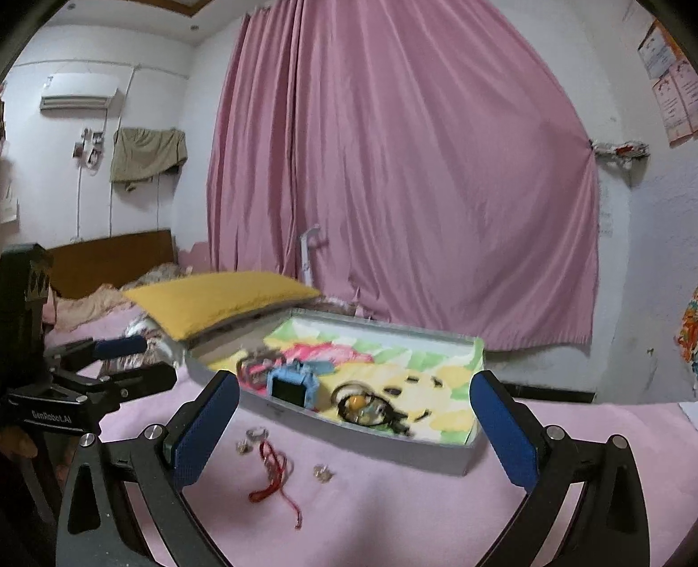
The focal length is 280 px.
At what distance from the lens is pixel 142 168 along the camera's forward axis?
70.53 inches

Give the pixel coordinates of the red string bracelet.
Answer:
(272,467)

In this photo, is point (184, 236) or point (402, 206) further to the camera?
point (184, 236)

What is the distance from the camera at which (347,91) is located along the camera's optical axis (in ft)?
4.113

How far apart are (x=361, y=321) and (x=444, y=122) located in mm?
1123

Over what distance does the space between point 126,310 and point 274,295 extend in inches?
58.90

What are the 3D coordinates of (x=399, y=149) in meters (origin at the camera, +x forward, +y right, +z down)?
(1.225, 0.245, -0.660)

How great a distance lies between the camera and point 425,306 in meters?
1.349

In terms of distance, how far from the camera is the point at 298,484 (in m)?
0.174

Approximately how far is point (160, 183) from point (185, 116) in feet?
2.424

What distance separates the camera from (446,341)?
40.8 cm

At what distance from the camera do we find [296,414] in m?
0.225

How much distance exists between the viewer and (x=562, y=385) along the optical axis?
1081 millimetres

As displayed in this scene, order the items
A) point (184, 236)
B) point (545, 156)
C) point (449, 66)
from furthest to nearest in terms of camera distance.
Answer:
1. point (184, 236)
2. point (449, 66)
3. point (545, 156)

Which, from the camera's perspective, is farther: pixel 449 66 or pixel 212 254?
pixel 212 254

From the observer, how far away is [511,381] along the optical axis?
1222 millimetres

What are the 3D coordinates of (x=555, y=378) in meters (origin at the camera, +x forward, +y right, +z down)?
(1.098, 1.101, 0.497)

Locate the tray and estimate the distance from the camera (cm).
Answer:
(395, 445), 18.9 cm

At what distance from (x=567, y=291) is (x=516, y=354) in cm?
41.9
